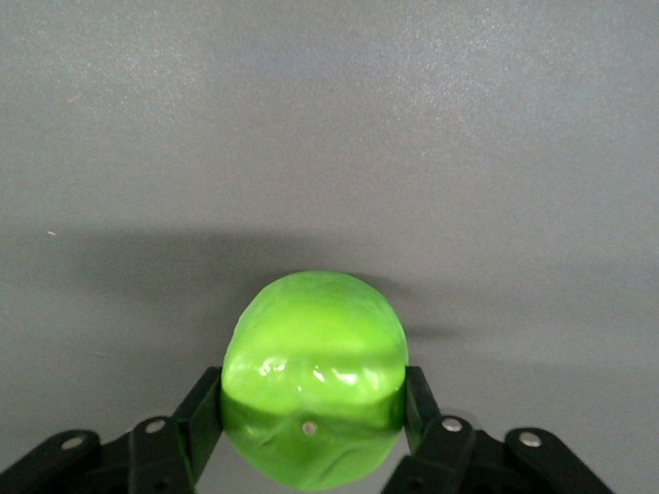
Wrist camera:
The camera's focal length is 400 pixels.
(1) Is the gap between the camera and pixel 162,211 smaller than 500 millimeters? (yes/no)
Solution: Yes.
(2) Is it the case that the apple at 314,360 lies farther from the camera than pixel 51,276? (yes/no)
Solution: No.
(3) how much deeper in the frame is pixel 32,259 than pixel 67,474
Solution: 96 millimeters, approximately.
